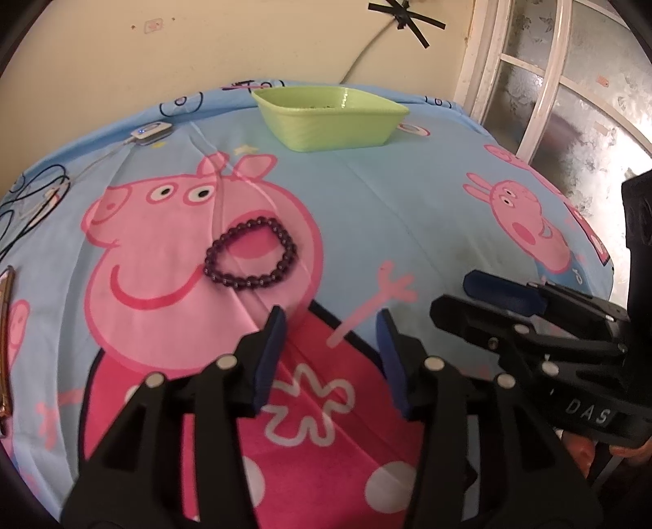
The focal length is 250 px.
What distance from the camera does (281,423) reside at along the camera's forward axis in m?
0.092

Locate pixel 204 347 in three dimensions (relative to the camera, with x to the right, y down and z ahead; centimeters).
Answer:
(-6.2, 4.4, 11.0)

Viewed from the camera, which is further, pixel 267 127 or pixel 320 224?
pixel 267 127

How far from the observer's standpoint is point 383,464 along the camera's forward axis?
0.269 feet

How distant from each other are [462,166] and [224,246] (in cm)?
31.0

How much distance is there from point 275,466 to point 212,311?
0.086 m

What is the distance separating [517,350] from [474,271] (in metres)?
0.081

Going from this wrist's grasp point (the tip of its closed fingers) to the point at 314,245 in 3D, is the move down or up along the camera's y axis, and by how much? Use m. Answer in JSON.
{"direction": "up", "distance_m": 0.044}

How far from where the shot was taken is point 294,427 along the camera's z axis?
9.2 cm

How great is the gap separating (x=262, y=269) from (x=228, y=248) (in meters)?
0.030

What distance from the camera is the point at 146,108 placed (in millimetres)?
302

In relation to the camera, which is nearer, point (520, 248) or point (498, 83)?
point (520, 248)

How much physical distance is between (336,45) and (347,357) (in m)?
0.545

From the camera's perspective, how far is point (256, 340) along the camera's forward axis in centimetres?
9.3

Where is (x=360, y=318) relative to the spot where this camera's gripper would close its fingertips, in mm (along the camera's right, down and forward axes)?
(17, -3, 2)

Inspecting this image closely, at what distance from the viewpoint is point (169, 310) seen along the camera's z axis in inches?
4.71

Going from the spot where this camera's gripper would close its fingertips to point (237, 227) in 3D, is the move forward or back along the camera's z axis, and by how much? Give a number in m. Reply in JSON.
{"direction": "forward", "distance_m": 0.033}

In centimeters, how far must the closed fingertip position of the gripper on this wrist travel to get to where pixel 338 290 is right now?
2.1

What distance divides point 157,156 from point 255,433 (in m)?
0.316

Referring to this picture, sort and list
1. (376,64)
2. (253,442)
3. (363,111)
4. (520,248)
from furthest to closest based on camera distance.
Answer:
(376,64), (363,111), (520,248), (253,442)

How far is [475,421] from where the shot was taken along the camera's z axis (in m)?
0.096

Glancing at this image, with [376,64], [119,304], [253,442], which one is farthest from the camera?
[376,64]

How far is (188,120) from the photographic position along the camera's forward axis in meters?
0.334

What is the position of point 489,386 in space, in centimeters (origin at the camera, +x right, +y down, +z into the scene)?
(5.4, 4.3, 6.4)

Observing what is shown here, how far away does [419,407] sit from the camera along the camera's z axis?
0.063 m

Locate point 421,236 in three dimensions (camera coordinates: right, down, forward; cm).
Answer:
(7.0, -1.7, 18.2)

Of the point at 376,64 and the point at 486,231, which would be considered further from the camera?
the point at 376,64
